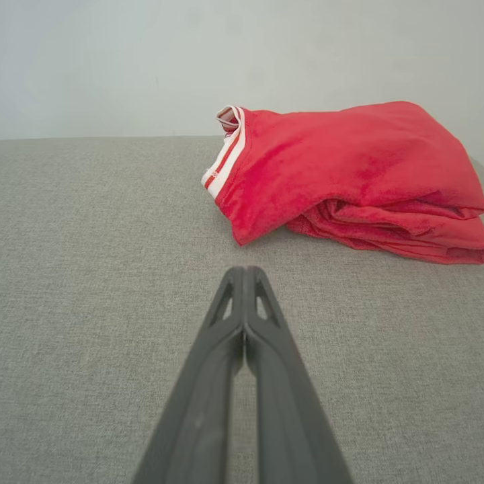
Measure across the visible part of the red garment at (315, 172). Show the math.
Physical span ≈ 20.3 cm
Opposite edges: (214, 163), (480, 187)
Span in pixels = √((480 - 214)² + (187 - 163)²) = 267 px
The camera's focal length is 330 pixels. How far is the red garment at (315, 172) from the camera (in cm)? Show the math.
Depth = focal length × physical span / span in pixels = 330 × 20.3 / 267 = 25.1 cm
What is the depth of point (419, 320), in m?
0.214
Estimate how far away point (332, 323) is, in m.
0.209
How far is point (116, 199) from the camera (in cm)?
29.4
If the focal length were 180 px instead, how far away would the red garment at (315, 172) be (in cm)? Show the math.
Depth = focal length × physical span / span in pixels = 180 × 20.3 / 267 = 13.7 cm
